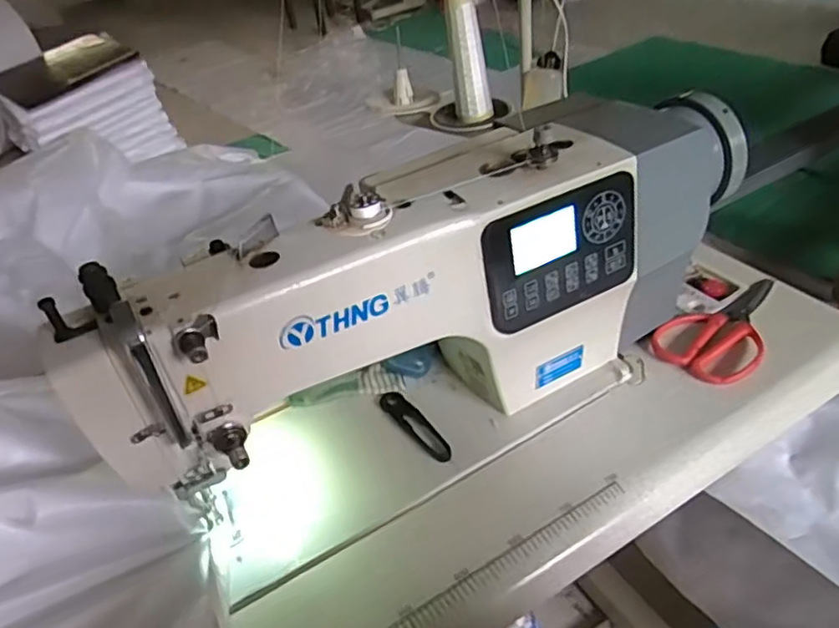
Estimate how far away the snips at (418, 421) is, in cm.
60.5
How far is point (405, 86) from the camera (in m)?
0.990
